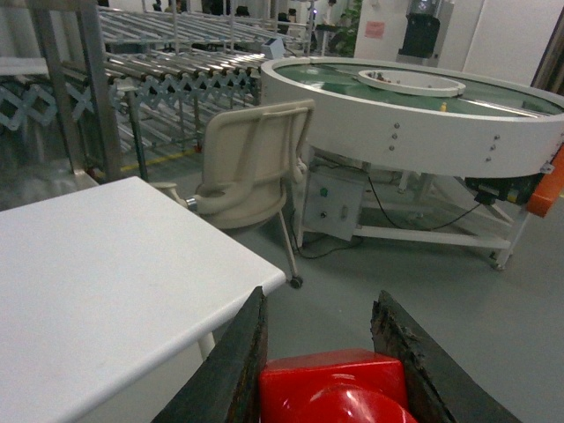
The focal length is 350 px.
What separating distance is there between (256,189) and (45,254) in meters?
0.757

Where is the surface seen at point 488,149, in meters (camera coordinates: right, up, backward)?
(0.793, 0.278, -1.375)

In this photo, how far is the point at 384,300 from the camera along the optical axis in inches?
3.49

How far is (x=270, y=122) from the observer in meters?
1.065

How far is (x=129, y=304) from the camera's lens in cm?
48.7

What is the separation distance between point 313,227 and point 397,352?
1712mm

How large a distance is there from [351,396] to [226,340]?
27 mm

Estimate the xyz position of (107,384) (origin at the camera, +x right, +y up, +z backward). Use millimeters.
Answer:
(-196, -180, -385)

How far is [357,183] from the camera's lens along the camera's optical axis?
159.9 cm

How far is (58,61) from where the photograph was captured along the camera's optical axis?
48.66 inches

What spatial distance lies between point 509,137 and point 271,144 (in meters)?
0.950

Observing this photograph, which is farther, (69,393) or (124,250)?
(124,250)

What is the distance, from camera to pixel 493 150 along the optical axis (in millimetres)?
1378

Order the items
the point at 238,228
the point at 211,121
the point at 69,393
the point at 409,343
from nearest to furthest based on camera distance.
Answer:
1. the point at 409,343
2. the point at 69,393
3. the point at 211,121
4. the point at 238,228

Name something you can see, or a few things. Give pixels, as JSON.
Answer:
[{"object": "grey floor", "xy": [459, 299]}, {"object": "steel shelf", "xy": [79, 97]}]

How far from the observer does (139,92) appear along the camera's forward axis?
174.1 centimetres

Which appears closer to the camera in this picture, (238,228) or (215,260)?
(215,260)

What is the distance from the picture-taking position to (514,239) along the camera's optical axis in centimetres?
184.3
